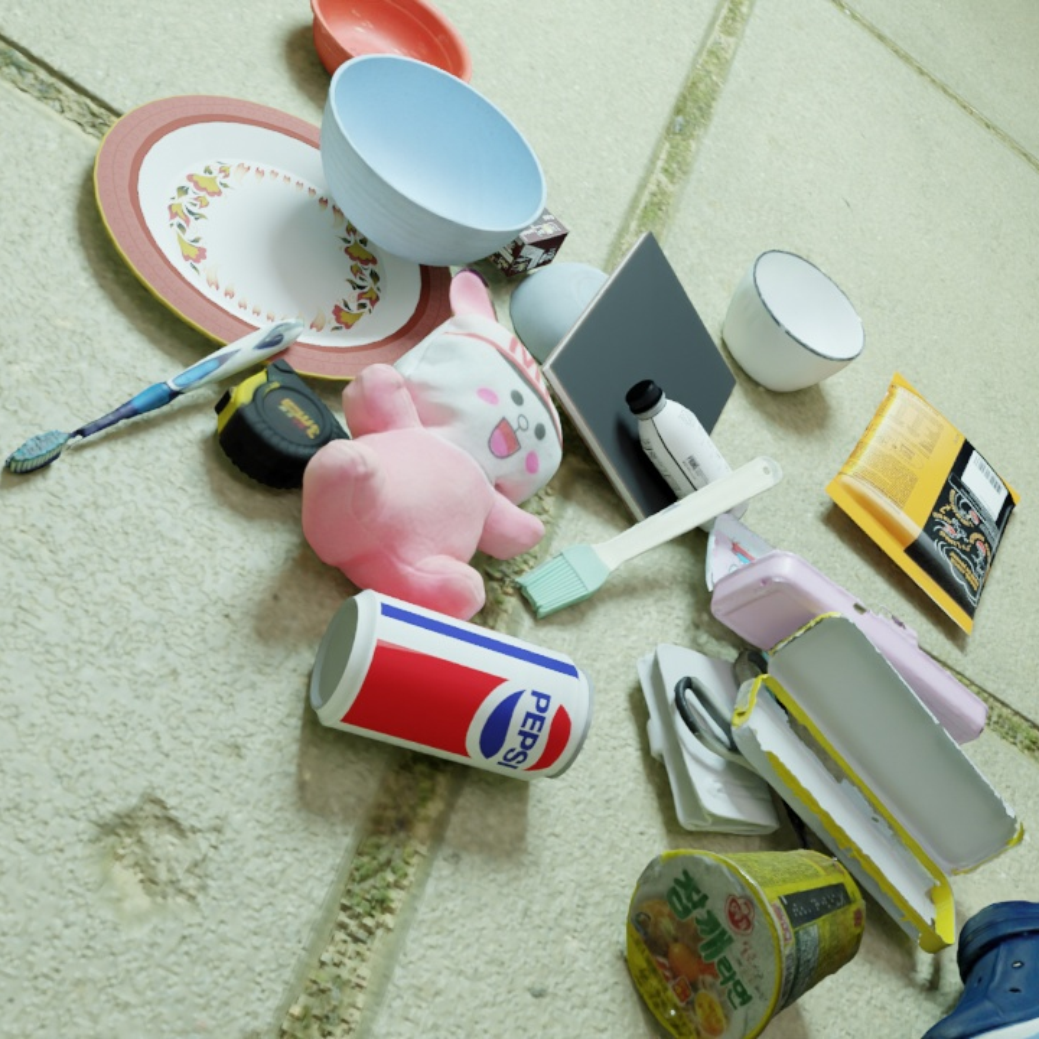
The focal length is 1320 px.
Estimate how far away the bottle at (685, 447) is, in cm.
89.5
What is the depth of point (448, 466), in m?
0.72
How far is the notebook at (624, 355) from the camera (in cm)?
93.6
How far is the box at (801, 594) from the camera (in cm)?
87.7
